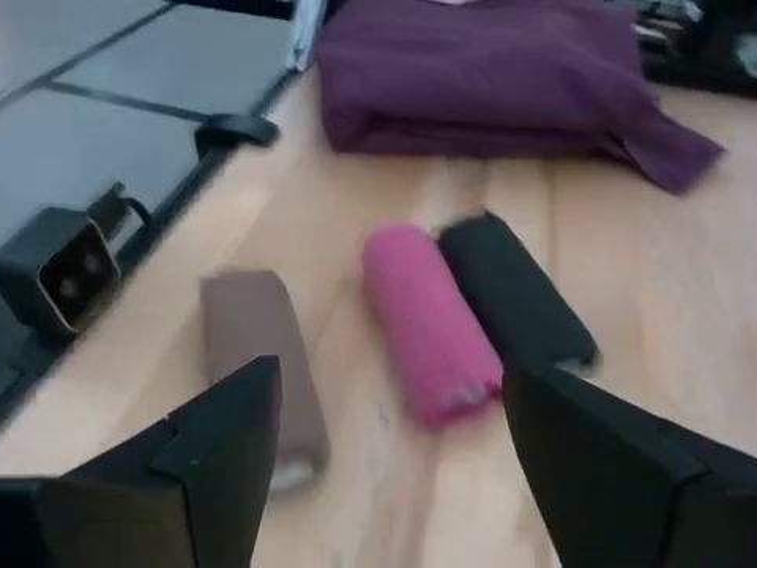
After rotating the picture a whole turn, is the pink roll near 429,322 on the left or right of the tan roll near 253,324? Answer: right
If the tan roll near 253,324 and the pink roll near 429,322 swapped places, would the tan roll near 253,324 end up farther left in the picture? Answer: no
